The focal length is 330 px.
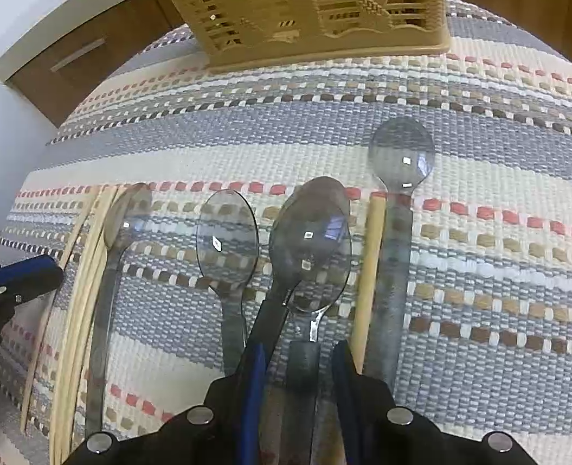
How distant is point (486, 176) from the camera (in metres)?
0.141

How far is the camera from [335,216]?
5.56 inches

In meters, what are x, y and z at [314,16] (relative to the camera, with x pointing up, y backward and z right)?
(0.141, -0.183, 0.017)

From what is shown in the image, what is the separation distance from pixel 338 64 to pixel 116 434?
265 mm

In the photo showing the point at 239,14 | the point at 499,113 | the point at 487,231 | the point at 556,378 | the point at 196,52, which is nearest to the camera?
the point at 556,378

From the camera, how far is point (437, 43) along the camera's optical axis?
184mm

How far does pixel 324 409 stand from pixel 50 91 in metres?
0.685

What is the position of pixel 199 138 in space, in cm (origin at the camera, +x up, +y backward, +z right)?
(6.3, -21.2, -5.8)

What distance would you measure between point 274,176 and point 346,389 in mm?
119

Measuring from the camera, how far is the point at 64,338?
0.176 m

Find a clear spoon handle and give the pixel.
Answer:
[302,361]

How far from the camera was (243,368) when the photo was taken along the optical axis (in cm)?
9.8

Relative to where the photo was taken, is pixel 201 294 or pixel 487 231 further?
pixel 201 294

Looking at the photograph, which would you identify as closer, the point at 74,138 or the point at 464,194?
the point at 464,194

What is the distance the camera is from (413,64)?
18.8 cm

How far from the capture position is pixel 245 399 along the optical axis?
0.083 metres

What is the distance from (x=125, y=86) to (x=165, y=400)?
304 mm

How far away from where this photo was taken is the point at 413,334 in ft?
0.400
